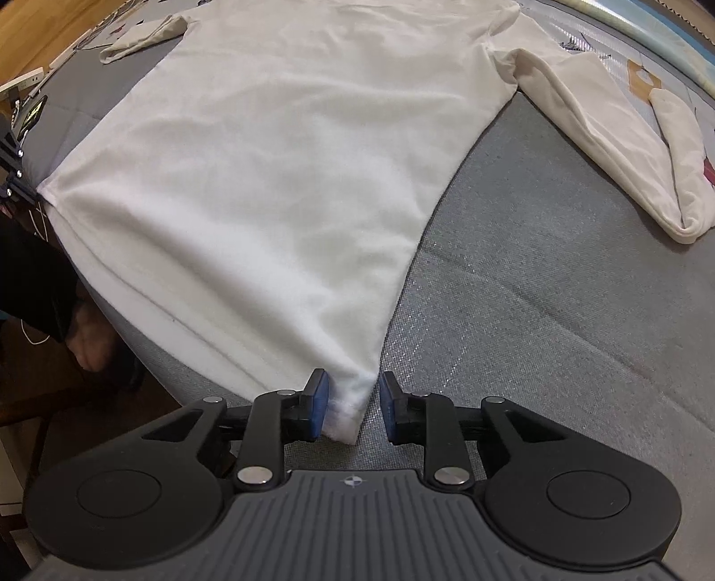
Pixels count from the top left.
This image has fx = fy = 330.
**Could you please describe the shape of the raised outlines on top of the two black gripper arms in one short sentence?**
They are round.

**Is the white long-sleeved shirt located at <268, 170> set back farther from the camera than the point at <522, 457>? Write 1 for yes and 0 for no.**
1

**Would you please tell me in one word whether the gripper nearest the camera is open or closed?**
Open

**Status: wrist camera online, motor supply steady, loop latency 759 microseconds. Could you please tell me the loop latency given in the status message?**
759 microseconds

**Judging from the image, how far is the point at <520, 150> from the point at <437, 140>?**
67 millimeters

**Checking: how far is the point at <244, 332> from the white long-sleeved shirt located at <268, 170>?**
122 millimeters

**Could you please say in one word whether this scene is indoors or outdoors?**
Indoors

